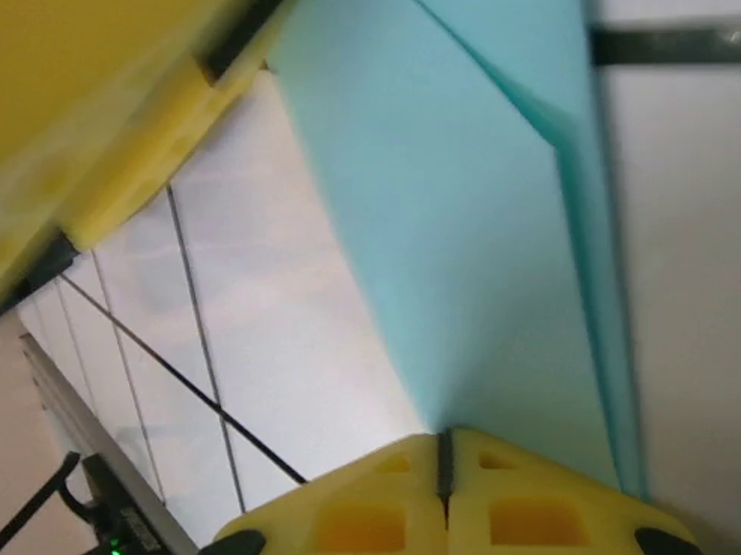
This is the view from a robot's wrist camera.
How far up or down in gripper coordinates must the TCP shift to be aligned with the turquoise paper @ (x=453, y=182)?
4.5 cm up
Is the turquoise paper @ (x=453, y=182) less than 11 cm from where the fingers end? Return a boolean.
True
